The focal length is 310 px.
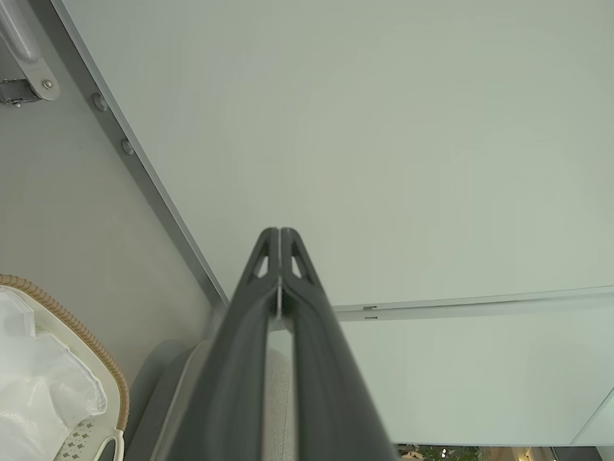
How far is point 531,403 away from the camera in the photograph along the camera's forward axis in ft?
3.811

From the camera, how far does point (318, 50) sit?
49.1 centimetres

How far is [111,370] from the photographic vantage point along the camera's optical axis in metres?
0.405

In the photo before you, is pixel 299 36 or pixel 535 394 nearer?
pixel 299 36

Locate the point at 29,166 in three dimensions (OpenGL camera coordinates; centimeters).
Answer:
(-45.1, 10.5, -44.8)

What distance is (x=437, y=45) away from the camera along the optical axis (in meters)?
0.481

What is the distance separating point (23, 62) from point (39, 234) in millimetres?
263

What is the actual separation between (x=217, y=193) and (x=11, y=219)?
1.217 feet

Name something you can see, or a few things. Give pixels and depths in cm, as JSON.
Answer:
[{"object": "basket", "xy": [53, 307], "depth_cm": 33.3}]

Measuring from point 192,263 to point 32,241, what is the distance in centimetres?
47.1

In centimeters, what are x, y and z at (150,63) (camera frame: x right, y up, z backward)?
(-27.3, 29.5, -50.8)

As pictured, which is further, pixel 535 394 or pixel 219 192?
pixel 535 394

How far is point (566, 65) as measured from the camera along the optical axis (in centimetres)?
48.7

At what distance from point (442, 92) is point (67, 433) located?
0.770 metres

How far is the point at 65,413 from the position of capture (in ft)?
1.308

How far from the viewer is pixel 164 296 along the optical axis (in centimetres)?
75.2

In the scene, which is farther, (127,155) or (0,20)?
(127,155)

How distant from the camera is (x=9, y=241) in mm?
410
